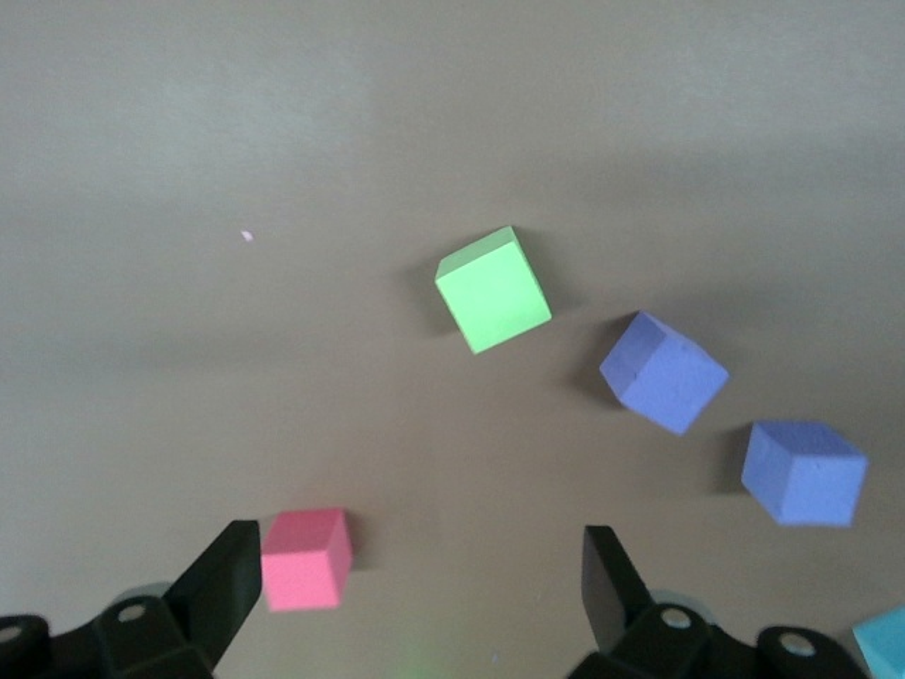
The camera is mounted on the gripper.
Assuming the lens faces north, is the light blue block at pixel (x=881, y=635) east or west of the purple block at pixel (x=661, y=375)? east
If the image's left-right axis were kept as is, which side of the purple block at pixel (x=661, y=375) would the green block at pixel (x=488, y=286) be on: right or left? left
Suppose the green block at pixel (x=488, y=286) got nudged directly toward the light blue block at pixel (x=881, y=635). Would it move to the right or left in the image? right
